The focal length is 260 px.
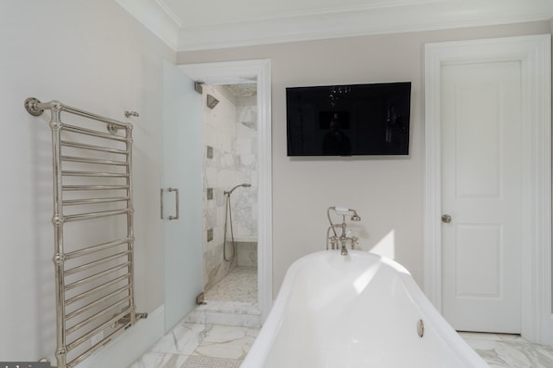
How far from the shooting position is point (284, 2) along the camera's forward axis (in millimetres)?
1936

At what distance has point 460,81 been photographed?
198 cm

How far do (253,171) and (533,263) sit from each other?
2812mm

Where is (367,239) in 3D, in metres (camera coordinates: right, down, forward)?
(0.73, 0.44, 2.04)

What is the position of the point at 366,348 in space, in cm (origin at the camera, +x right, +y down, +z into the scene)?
(53, 97, 151)

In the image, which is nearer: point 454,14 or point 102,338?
point 102,338

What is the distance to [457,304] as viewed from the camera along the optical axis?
198cm

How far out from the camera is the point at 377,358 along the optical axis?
1.42m

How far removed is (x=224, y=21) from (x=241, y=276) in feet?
8.78

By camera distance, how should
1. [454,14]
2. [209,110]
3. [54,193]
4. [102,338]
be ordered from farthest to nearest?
1. [209,110]
2. [454,14]
3. [102,338]
4. [54,193]

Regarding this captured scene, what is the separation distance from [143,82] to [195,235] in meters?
1.32

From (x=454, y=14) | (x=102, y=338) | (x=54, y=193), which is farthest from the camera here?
(x=454, y=14)

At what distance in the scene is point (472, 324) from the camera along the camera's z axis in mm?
1967

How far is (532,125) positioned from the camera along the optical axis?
1.84 m

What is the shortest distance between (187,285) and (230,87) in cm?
235

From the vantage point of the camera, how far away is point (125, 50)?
1720 millimetres

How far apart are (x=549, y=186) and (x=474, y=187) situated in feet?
1.45

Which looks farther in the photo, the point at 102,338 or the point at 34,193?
the point at 102,338

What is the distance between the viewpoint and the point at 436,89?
194 centimetres

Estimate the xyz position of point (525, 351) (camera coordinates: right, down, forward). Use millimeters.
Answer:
(1703, 1147, 1727)

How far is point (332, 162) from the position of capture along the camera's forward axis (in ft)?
6.91

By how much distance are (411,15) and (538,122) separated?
1203 millimetres

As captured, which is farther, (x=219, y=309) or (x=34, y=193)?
(x=219, y=309)
